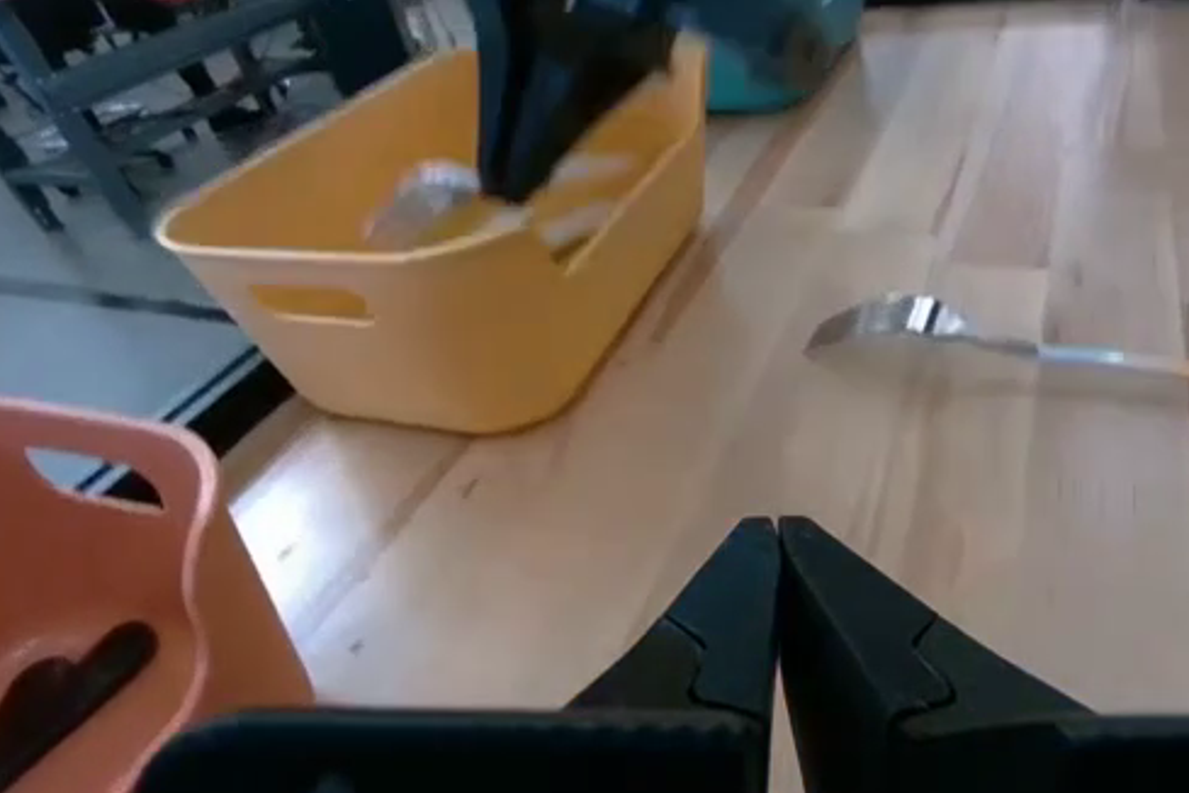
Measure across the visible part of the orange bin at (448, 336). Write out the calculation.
Physical size ~ 18.6 cm
Edge pixels: (176, 251), (687, 235)
Apparent size = sqrt((687 - 176)**2 + (251 - 235)**2) = 511 px
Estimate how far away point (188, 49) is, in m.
3.071
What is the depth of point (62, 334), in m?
2.375
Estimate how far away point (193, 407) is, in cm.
28.9
